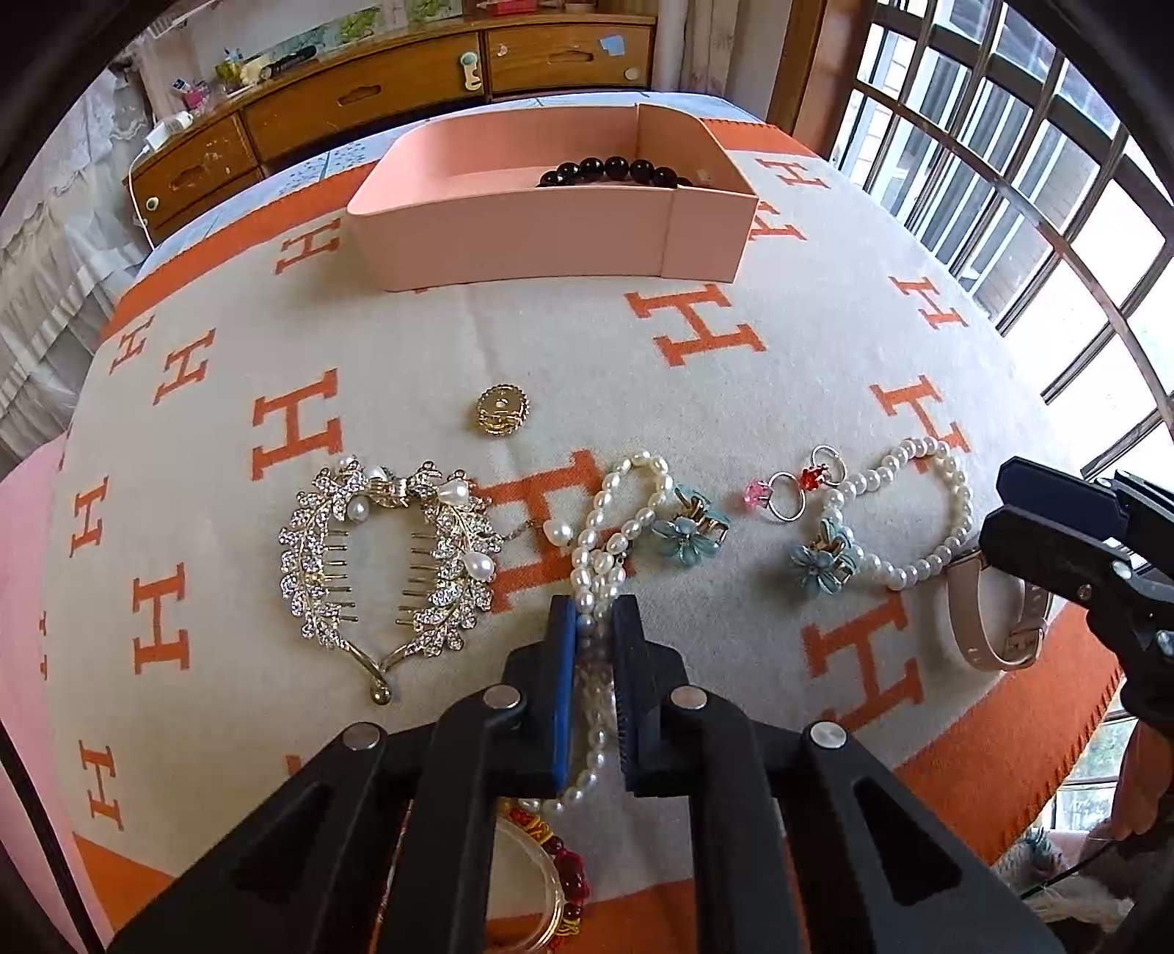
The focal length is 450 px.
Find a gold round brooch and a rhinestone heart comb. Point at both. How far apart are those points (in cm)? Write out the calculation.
Gold round brooch: pixel (503, 413), depth ≈ 15.2 cm
Rhinestone heart comb: pixel (382, 558), depth ≈ 13.5 cm
Difference across the image ≈ 6.1 cm
Depth difference = 15.2 - 13.5 = 1.7 cm
Straight-line distance = √(difference across the image² + depth difference²) = √(6.1² + 1.7²) = 6.3 cm
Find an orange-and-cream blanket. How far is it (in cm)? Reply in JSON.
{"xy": [412, 353], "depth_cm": 16.9}
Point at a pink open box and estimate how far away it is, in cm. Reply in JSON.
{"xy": [514, 235], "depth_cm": 16.5}
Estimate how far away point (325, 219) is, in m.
0.224
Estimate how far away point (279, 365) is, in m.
0.170
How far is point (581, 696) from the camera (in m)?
0.118
